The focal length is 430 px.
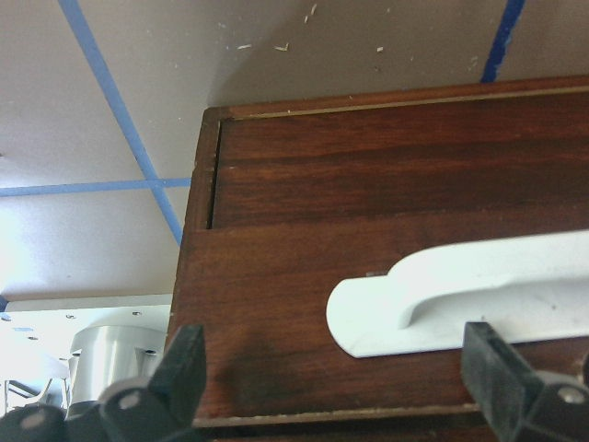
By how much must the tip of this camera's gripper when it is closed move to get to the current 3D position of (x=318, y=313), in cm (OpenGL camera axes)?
(-0.4, -0.2, -2.6)

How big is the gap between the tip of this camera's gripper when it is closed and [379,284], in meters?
0.034

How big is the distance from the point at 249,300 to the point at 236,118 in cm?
12.9

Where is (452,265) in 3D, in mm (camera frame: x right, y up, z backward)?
(60, -18, -171)

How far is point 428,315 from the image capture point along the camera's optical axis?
17.2cm

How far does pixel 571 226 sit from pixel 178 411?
0.186 m

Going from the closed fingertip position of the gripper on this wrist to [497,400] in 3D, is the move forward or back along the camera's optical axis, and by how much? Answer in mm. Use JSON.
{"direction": "back", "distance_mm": 43}

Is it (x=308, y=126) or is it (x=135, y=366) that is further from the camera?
(x=135, y=366)

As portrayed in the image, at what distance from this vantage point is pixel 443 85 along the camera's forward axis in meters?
0.273

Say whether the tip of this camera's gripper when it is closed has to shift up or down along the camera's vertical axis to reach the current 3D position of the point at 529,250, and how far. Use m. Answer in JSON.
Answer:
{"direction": "up", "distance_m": 0.027}

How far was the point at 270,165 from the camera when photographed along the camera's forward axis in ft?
0.801

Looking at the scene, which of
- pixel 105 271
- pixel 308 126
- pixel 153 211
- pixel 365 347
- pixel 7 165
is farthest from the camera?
pixel 105 271

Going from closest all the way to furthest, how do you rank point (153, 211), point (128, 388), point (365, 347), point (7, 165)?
point (128, 388) < point (365, 347) < point (7, 165) < point (153, 211)

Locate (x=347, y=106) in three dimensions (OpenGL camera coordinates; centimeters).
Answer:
(2.9, 7.1, -26.9)

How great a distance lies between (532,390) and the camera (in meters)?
0.102

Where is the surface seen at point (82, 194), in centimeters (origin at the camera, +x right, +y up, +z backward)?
(-17.8, 2.1, -34.9)

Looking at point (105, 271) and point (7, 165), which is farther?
point (105, 271)

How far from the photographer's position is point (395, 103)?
0.268 m

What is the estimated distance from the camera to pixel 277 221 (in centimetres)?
21.9

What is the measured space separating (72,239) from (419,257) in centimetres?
34.3

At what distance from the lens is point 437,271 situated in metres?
0.167

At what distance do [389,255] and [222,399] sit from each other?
0.095 metres

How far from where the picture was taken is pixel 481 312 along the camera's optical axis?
0.174m

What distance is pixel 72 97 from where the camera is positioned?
0.894 ft

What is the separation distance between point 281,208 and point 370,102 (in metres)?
0.097

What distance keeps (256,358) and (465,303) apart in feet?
0.287

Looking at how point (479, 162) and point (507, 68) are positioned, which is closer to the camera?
point (479, 162)
